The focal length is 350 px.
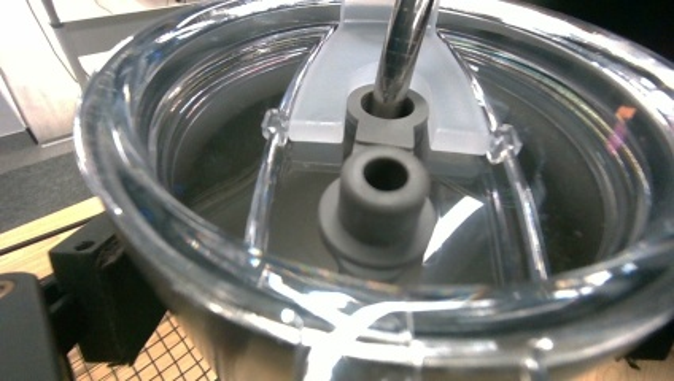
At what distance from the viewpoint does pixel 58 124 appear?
1485 millimetres

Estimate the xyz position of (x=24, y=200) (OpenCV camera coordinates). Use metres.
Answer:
(-1.085, 0.035, 1.188)

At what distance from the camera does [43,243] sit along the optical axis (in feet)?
1.17

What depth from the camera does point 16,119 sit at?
139.0 centimetres

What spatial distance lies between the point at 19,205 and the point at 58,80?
2.580 feet

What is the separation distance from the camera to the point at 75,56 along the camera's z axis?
1512 millimetres

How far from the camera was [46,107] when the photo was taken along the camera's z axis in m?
1.55

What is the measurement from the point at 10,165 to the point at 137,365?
4.977 ft

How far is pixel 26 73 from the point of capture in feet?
5.24

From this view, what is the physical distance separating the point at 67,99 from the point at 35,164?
45.0 cm

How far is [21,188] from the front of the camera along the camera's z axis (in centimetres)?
123.3

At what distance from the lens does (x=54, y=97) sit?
1.61 m

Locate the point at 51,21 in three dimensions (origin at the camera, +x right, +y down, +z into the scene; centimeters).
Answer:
(-120.3, -71.5, 144.4)

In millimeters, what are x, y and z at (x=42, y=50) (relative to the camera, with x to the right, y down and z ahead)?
(-1342, -642, 1559)

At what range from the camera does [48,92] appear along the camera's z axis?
1632 mm

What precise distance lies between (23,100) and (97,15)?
21.35 inches
